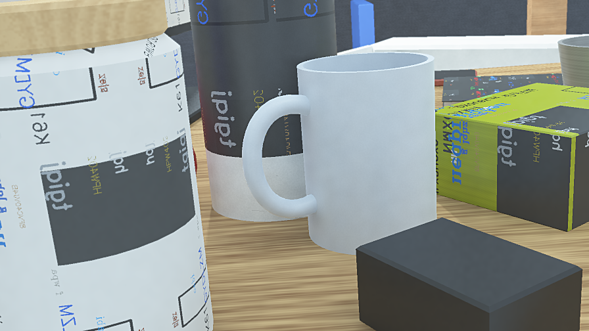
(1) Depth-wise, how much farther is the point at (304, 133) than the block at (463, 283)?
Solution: It's 12.0 cm deeper.
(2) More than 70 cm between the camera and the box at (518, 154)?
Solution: nope
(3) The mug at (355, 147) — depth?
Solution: That's 33.1 cm.
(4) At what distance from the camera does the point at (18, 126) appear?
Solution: 20.4 cm or so.
